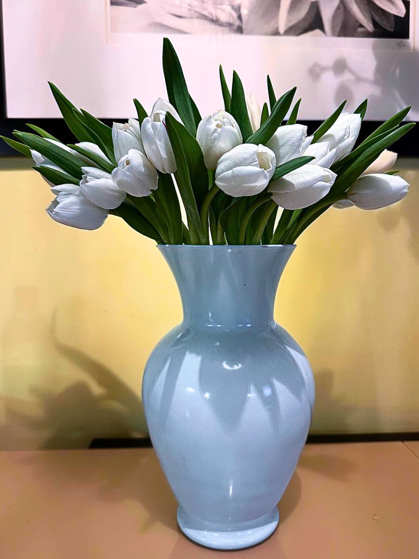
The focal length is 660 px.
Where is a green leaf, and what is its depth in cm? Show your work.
Pixel: (184, 182)
Opposite edges: (167, 112), (199, 242)
Apparent size = √((199 − 167)² + (242 − 112)²) = 134 px
Real size ≈ 11.7 cm
Depth = focal length × real size / apparent size = 660 × 11.7 / 134 = 57.6 cm
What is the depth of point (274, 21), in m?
0.864
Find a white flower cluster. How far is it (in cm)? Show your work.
Pixel: (223, 161)
Opposite edges: (36, 164), (394, 159)
Apparent size = √((394 − 36)² + (164 − 159)²) = 358 px
Real size ≈ 30.8 cm
Depth = focal length × real size / apparent size = 660 × 30.8 / 358 = 56.8 cm
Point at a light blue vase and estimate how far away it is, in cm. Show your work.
Pixel: (227, 394)
Opposite edges: (227, 247), (229, 548)
Apparent size = √((229 − 227)² + (548 − 247)²) = 301 px
Real size ≈ 28.6 cm
Depth = focal length × real size / apparent size = 660 × 28.6 / 301 = 62.7 cm
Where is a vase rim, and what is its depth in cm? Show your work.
Pixel: (226, 246)
Opposite edges: (156, 245), (295, 246)
Apparent size = √((295 − 156)² + (246 − 245)²) = 139 px
Real size ≈ 12.7 cm
Depth = focal length × real size / apparent size = 660 × 12.7 / 139 = 60.3 cm
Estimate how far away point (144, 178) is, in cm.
57.0
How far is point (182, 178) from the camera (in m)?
0.575
